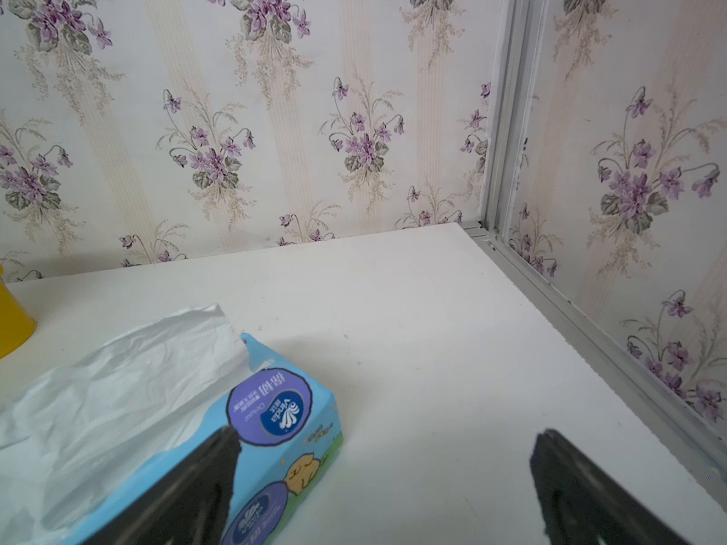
[INFO] the spot at pixel (x=640, y=385) depth estimate: 286 millimeters
[INFO] the spot at pixel (x=663, y=328) depth estimate: 289 millimeters
[INFO] Euclidean the spot at pixel (x=603, y=171)–the spot at pixel (x=402, y=313): 279 millimeters
[INFO] measured depth of the spot at pixel (x=402, y=313): 332 millimeters
[INFO] measured distance the spot at pixel (x=690, y=396) to the spot at pixel (x=112, y=357): 444 millimeters
[INFO] viewer distance to the spot at pixel (x=603, y=171): 339 millimeters
[INFO] more distant of the spot at pixel (x=112, y=357) / the spot at pixel (x=674, y=118): the spot at pixel (x=674, y=118)
[INFO] measured distance the spot at pixel (x=674, y=118) to the spot at pixel (x=640, y=385): 238 millimeters
